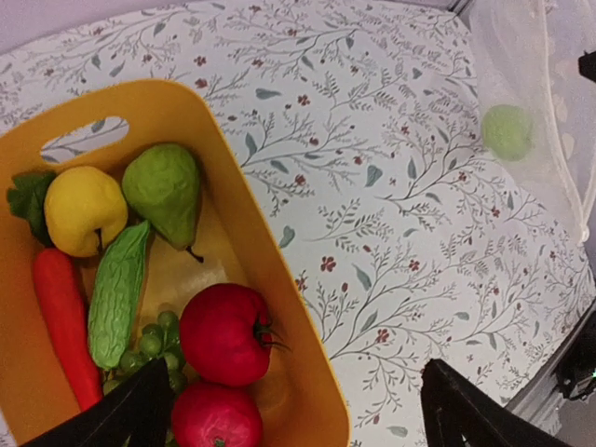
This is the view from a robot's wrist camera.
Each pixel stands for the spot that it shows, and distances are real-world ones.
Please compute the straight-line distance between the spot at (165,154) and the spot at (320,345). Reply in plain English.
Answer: I get 18.6 cm.
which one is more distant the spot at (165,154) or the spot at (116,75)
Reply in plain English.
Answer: The spot at (116,75) is the farther one.
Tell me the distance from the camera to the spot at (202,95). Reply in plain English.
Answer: Its depth is about 34.1 cm.
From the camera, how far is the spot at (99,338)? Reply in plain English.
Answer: I'd estimate 20.6 cm.
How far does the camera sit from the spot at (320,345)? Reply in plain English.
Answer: About 17.4 cm.
